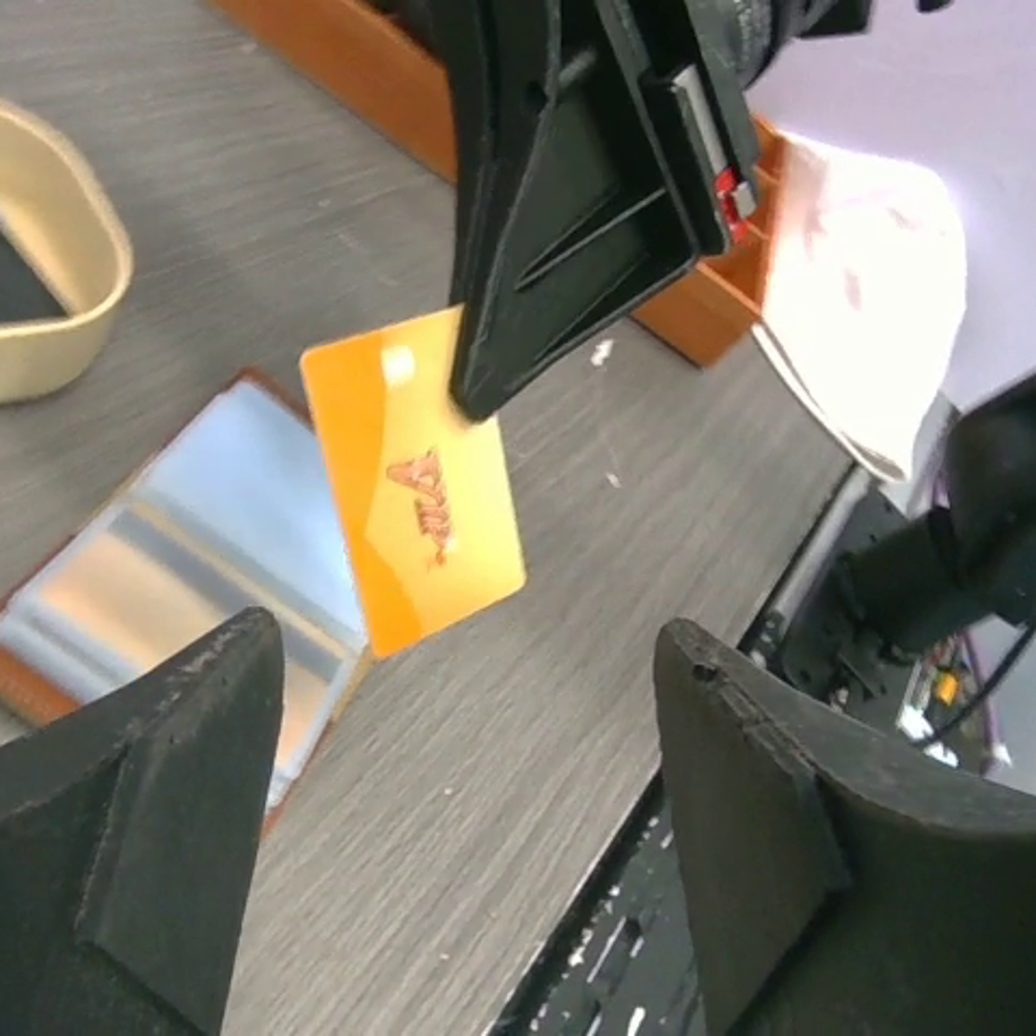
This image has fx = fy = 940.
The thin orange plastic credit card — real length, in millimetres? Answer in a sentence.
End to end, the thin orange plastic credit card spans about 81 millimeters.
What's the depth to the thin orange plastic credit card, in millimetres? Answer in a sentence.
The camera sees the thin orange plastic credit card at a depth of 245 millimeters.
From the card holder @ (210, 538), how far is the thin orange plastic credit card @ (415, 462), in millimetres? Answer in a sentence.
The thin orange plastic credit card @ (415, 462) lies at a distance from the card holder @ (210, 538) of about 96 millimeters.
